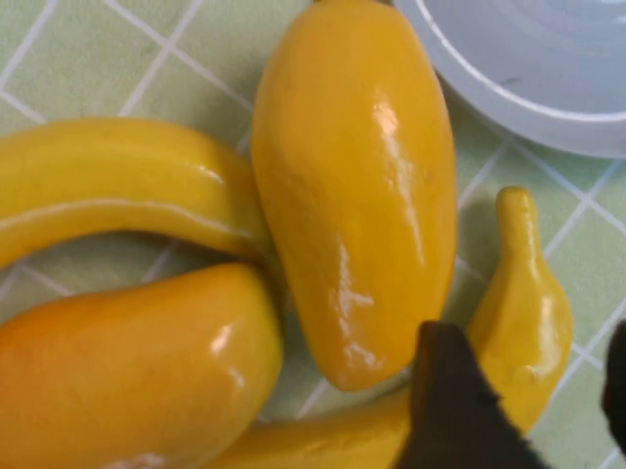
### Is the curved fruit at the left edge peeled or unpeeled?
It is unpeeled.

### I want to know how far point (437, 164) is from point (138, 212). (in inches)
Straight-line distance, point (437, 164) to point (138, 212): 3.7 inches.

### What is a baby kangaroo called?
A joey.

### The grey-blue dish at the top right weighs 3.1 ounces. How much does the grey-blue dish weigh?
The grey-blue dish weighs 3.1 ounces.

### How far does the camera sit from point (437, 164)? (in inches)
Point (437, 164) sits 6.7 inches from the camera.

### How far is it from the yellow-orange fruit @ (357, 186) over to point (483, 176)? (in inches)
Measured point to point, the yellow-orange fruit @ (357, 186) and point (483, 176) are 3.2 inches apart.

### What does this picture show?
Several shiny yellow and orange fruits, including banana shapes, lie on a pale green surface with a white line pattern, next to a grey-blue dish and the dark fingers of a gripper.

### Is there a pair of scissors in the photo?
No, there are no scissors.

